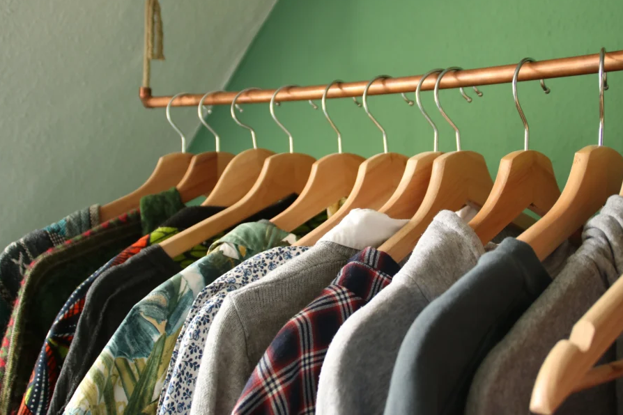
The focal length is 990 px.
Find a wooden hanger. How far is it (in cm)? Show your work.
Position in the image: (580, 188)
Endpoints: (541, 260), (604, 49)
Apparent span = sqrt((604 - 541)^2 + (260 - 49)^2) = 220 px
True span ≈ 20.2 cm
Depth = focal length * true span / apparent span = 990 * 20.2 / 220 = 90.9 cm
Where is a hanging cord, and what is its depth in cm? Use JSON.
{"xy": [152, 21], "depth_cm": 141.8}
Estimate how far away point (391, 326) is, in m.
0.785
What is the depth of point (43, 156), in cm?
155.0
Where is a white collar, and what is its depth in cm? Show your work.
Position in the image: (364, 229)
Endpoints: (318, 239), (407, 222)
Apparent span = sqrt((407 - 318)^2 + (239 - 222)^2) = 91 px
True span ≈ 8.7 cm
Depth = focal length * true span / apparent span = 990 * 8.7 / 91 = 94.6 cm
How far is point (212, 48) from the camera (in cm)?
165.8
